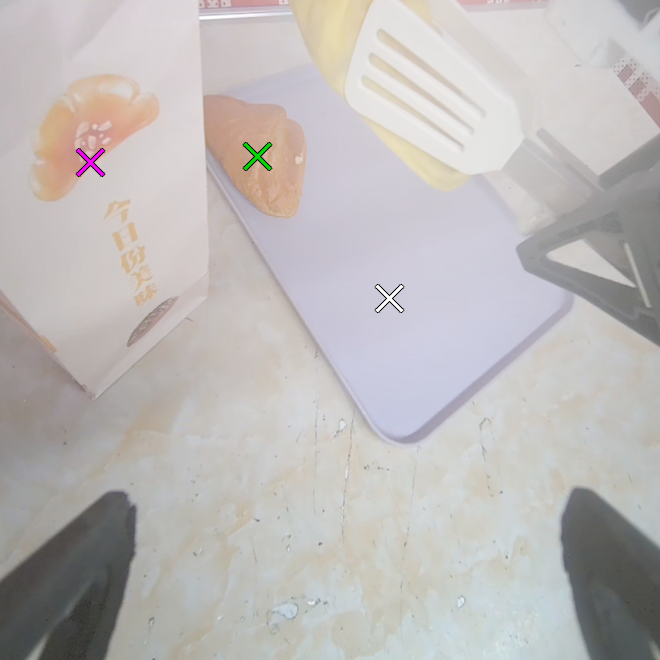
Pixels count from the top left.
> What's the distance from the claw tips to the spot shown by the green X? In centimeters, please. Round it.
35 cm
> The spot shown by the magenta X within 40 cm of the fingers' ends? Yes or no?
yes
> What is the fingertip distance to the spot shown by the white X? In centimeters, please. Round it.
32 cm
